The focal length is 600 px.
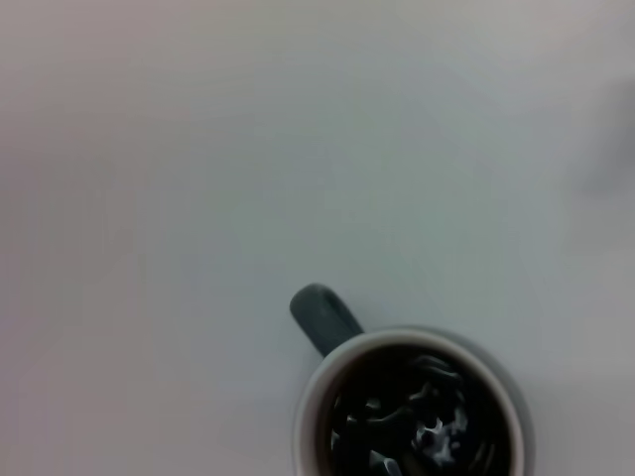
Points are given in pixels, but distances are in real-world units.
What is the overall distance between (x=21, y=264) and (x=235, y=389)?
6.36 inches

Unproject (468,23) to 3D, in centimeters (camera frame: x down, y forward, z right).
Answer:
(-11.9, 33.2, 8.6)

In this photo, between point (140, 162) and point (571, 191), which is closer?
point (571, 191)

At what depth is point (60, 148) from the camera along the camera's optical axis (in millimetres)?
387

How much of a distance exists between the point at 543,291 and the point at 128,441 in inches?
8.95

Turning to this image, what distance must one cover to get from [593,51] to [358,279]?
0.546 feet

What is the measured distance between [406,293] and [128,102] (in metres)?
0.213

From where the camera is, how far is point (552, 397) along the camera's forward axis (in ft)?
0.906

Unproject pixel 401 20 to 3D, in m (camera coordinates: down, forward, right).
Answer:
(-0.125, 0.344, 0.051)

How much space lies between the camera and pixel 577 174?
298mm

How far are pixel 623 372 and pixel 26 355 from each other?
31.7 centimetres

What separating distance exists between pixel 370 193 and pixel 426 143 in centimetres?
4.0

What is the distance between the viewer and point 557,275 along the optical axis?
288 mm

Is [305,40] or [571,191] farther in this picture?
[305,40]

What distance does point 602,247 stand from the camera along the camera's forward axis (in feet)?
0.938

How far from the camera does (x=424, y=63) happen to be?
0.334 meters

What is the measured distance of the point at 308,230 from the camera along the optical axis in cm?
32.9

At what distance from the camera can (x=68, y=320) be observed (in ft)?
1.166

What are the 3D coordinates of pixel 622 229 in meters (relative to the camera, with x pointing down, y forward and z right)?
(-0.005, 0.285, 0.146)

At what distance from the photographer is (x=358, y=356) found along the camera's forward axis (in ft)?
0.743
